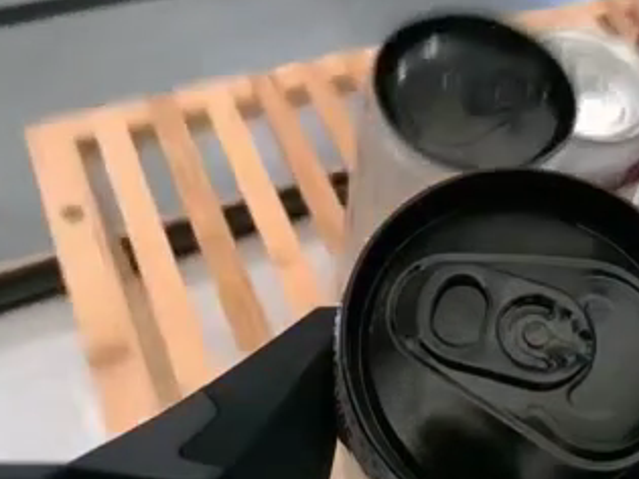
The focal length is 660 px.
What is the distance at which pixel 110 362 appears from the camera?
0.933 feet

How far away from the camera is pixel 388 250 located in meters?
0.10

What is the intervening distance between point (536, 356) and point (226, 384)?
0.04 m

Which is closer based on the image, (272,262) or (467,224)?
(467,224)

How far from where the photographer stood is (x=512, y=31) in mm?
167

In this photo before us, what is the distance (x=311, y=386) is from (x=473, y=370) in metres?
0.02

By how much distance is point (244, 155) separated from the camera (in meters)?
0.34

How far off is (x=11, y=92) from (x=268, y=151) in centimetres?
135.1

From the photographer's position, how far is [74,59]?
1571 mm

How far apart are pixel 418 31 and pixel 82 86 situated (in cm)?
149.5

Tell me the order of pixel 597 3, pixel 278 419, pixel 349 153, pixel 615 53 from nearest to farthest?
pixel 278 419
pixel 615 53
pixel 349 153
pixel 597 3

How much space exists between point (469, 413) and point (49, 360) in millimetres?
420

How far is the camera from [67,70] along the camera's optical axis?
1.56m

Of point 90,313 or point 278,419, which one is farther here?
point 90,313

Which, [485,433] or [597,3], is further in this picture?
[597,3]

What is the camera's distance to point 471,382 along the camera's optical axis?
0.09m

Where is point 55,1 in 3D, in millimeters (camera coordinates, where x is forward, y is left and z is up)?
(1654, 609, 563)

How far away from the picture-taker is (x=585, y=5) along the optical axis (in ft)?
1.34

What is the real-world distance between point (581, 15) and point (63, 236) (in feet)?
1.08

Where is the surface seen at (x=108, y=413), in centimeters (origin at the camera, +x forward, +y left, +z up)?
(27.5, 8.0, -6.7)

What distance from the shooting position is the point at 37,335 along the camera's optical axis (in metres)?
0.46

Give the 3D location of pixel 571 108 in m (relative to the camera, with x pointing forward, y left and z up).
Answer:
(0.152, -0.062, 0.032)

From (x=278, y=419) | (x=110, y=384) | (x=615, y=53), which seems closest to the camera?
(x=278, y=419)
